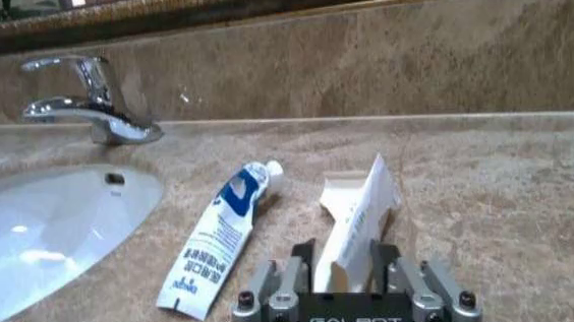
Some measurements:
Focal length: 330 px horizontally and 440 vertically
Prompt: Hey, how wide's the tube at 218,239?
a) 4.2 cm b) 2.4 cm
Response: a) 4.2 cm

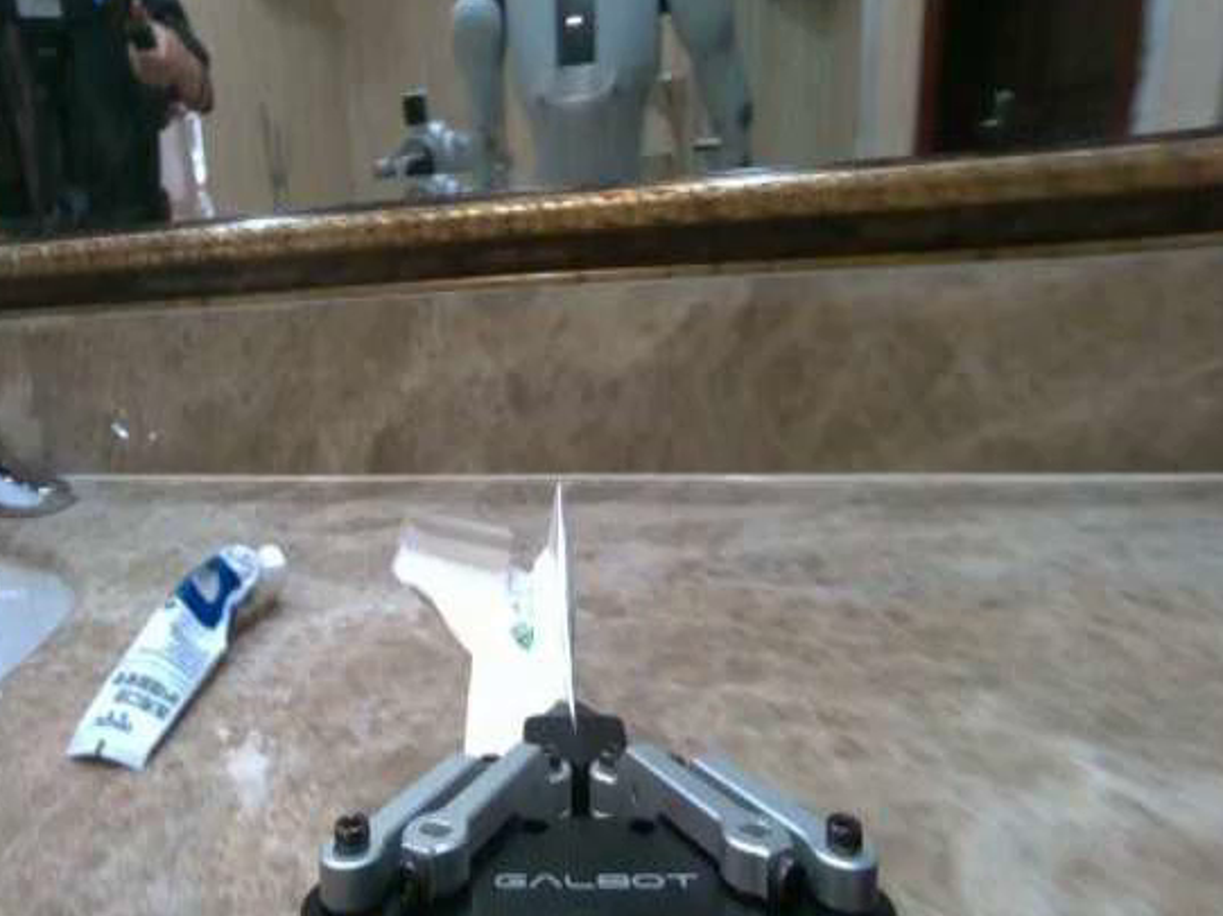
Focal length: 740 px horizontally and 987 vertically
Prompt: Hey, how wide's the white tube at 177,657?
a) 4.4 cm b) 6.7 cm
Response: a) 4.4 cm

